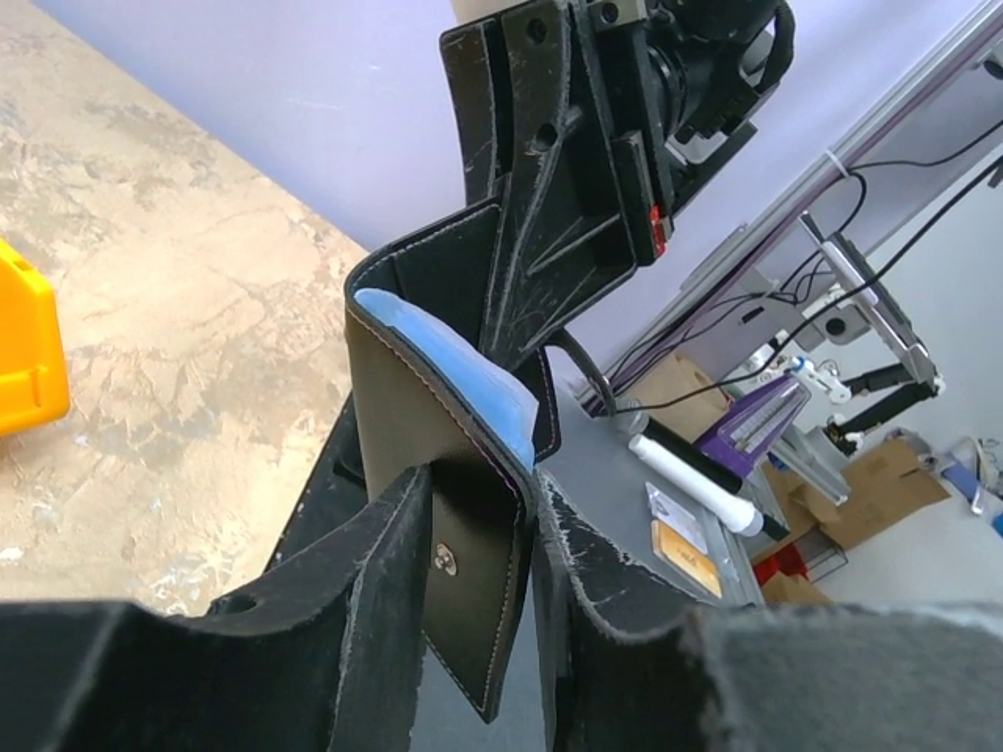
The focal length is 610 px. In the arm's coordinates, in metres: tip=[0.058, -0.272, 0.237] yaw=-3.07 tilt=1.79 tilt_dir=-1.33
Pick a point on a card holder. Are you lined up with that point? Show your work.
Card holder: pixel (416, 422)
Going straight down, the gripper lands at: (477, 481)
Gap right in the picture ≈ -0.020 m
Gap up in the picture ≈ 0.004 m
Picture right, in the arm's axes = (cos(yaw), sin(yaw)) = (cos(-3.07), sin(-3.07)) = (-0.997, -0.072)
Picture up, in the arm's axes = (-sin(yaw), cos(yaw)) = (0.072, -0.997)
Move = gap right * picture right + gap up * picture up = -0.020 * (-0.997, -0.072) + 0.004 * (0.072, -0.997) = (0.020, -0.003) m
Target = tip + move = (0.058, -0.272) + (0.020, -0.003) = (0.078, -0.275) m
Length of the move = sqrt(0.020^2 + (-0.003)^2) = 0.02022 m
Lined up (within 0.02 m)? 0.02022 >= 0.02, so no
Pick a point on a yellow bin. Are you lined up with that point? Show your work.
Yellow bin: pixel (33, 361)
Going straight down, the gripper lands at: (477, 481)
Gap right in the picture ≈ -0.145 m
Gap up in the picture ≈ 0.148 m
Picture right, in the arm's axes = (cos(yaw), sin(yaw)) = (cos(-3.07), sin(-3.07)) = (-0.997, -0.072)
Picture up, in the arm's axes = (-sin(yaw), cos(yaw)) = (0.072, -0.997)
Move = gap right * picture right + gap up * picture up = -0.145 * (-0.997, -0.072) + 0.148 * (0.072, -0.997) = (0.155, -0.137) m
Target = tip + move = (0.058, -0.272) + (0.155, -0.137) = (0.213, -0.409) m
Length of the move = sqrt(0.155^2 + (-0.137)^2) = 0.207 m
Lined up (within 0.02 m)? 0.207 >= 0.02, so no
